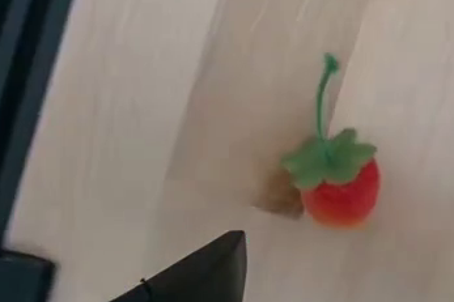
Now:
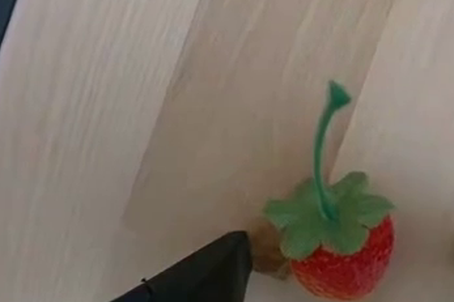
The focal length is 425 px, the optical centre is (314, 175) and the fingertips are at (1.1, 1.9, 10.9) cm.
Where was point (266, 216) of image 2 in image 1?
[281, 165]
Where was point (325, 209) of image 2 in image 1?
[325, 154]
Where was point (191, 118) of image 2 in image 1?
[217, 94]
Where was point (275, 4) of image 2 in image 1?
out of view
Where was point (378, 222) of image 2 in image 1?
[366, 163]
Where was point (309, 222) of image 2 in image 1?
[314, 166]
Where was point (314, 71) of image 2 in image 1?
[310, 49]
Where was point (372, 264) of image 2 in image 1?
[364, 196]
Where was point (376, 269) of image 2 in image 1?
[368, 200]
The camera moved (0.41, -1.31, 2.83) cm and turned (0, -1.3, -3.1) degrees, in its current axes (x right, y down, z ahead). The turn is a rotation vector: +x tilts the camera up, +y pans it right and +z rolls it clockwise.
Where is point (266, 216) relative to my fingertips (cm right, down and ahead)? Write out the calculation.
Same point in image 1: (281, 165)
Lens distortion: small
With the camera's turn undone = (281, 165) rotated by (0, 1.3, 3.1) degrees = (291, 164)
Parallax in y = 164 − 216 = -52 px
Pixels from centre = 164 − 175 = -11 px
Depth = (focal length × move down − pixels from centre × move ahead) / parallax = (425 × (-1.31) − (-11) × 2.83) / (-52) = (-556.75 − (-31.13)) / (-52) = -525.62 / (-52) = 10.1 cm
Right of the camera = (x − centre x) × depth / focal length = (266 − 314) × 10.1 / 425 = -1.1 cm
Down from the camera = (y − centre y) × depth / focal length = (216 − 175) × 10.1 / 425 = 1.0 cm
Offset = (right, down, depth) − fingertips = (-1.1, 1.0, 10.1) − (1.1, 1.9, 10.9) = (-2.2, -0.9, -0.8) cm
Between the fingers? maybe
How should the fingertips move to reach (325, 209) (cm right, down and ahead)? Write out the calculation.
Same point in image 1: (325, 154)
Lens distortion: small
With the camera's turn undone = (325, 154) rotated by (0, 1.3, 3.1) degrees = (336, 155)
Parallax in y = 155 − 209 = -54 px
Pixels from centre = 155 − 175 = -20 px
Depth = (focal length × move down − pixels from centre × move ahead) / parallax = (425 × (-1.31) − (-20) × 2.83) / (-54) = (-556.75 − (-56.6)) / (-54) = -500.15 / (-54) = 9.3 cm
Right of the camera = (x − centre x) × depth / focal length = (325 − 314) × 9.3 / 425 = 0.2 cm
Down from the camera = (y − centre y) × depth / focal length = (209 − 175) × 9.3 / 425 = 0.7 cm
Offset = (right, down, depth) − fingertips = (0.2, 0.7, 9.3) − (1.1, 1.9, 10.9) = (-0.9, -1.2, -1.6) cm
Between the fingers? maybe
